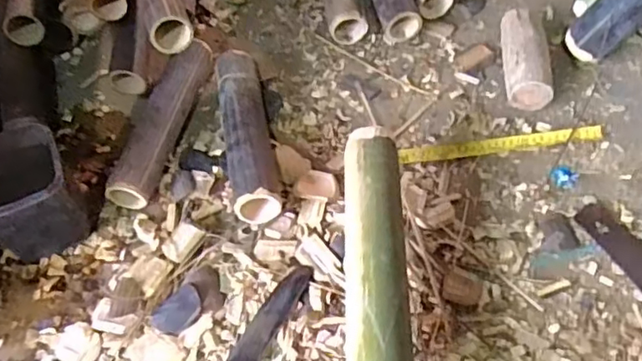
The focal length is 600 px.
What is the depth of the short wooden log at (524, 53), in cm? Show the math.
Edge pixels: (520, 7), (532, 111)
Actual span ≈ 14.7 cm
Span in the image = √((532 - 520)² + (111 - 7)²) = 105 px
Distance = focal length × actual span / span in the image = 600 × 14.7 / 105 = 84.0 cm
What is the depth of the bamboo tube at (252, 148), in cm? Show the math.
Edge pixels: (231, 49), (260, 225)
Actual span ≈ 23.5 cm
Span in the image = √((260 - 231)² + (225 - 49)²) = 178 px
Distance = focal length × actual span / span in the image = 600 × 23.5 / 178 = 79.2 cm
